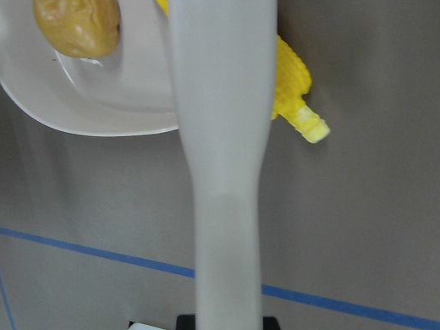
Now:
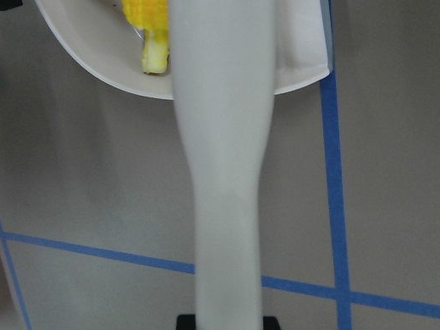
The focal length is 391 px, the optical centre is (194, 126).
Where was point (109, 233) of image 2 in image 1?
[62, 228]
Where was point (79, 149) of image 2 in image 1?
[39, 162]
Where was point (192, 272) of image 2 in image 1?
[120, 261]
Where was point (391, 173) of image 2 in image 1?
hidden
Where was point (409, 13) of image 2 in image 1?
hidden
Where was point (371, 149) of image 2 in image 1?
hidden
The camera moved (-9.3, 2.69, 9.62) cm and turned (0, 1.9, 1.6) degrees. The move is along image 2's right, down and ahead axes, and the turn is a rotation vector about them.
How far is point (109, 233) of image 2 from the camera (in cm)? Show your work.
Same point in image 1: (62, 228)
Lens distortion: small
Corrected for the turn = (62, 228) rotated by (0, -1.9, -1.6) degrees = (50, 233)
Disparity in x = 50 - 109 = -59 px
Pixels from centre = 50 - 194 = -144 px
Depth = (focal length · move right - pixels from centre · move ahead) / disparity = (391 · (-9.3) - (-144) · 9.62) / (-59) = (-3636.3 - (-1385.28)) / (-59) = -2251.02 / (-59) = 38.2 cm
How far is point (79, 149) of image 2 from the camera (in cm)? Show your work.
Same point in image 1: (39, 162)
Lens distortion: small
Corrected for the turn = (39, 162) rotated by (0, -1.9, -1.6) degrees = (25, 167)
Disparity in x = 25 - 79 = -54 px
Pixels from centre = 25 - 194 = -169 px
Depth = (focal length · move right - pixels from centre · move ahead) / disparity = (391 · (-9.3) - (-169) · 9.62) / (-54) = (-3636.3 - (-1625.78)) / (-54) = -2010.52 / (-54) = 37.2 cm
